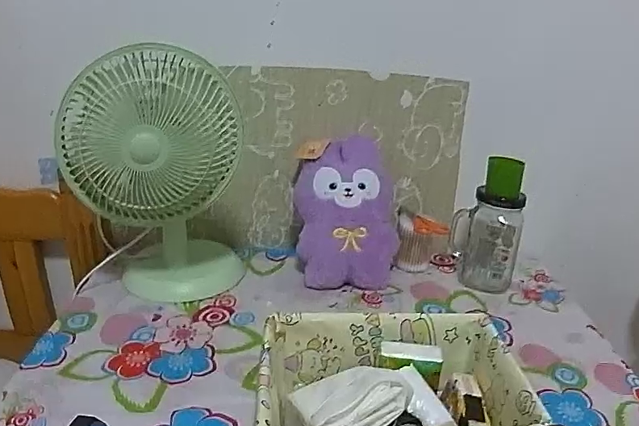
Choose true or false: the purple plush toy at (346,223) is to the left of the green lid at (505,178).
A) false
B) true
B
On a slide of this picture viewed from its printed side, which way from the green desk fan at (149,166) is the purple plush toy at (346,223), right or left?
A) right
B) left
A
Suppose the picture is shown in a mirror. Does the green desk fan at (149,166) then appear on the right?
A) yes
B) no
A
